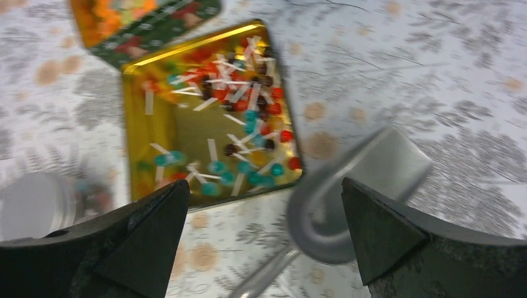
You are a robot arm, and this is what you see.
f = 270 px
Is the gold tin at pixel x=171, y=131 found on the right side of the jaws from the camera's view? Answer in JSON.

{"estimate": false}

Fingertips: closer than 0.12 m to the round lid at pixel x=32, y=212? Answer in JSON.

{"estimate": false}

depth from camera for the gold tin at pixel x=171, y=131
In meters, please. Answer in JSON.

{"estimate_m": 0.318}

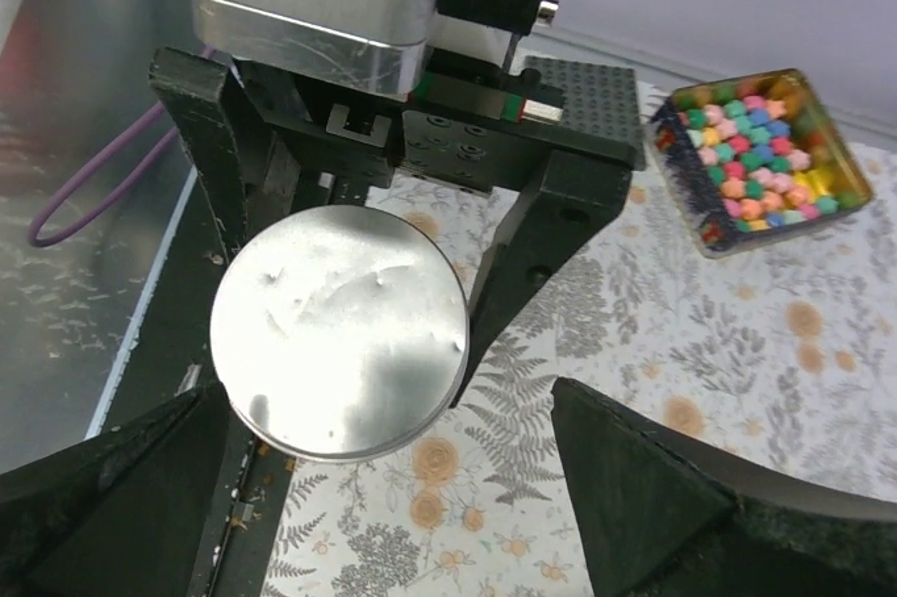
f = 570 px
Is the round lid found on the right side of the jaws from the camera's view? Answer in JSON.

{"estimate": false}

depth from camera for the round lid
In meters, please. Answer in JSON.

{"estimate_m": 0.179}

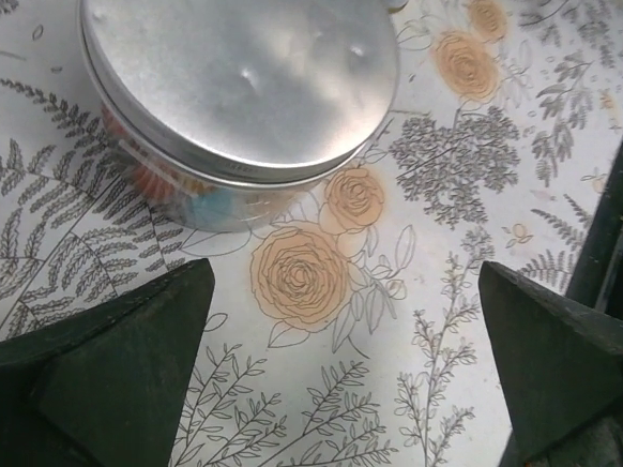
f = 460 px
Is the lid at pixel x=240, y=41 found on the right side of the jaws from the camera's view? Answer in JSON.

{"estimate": false}

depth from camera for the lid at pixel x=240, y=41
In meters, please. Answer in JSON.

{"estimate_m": 0.113}

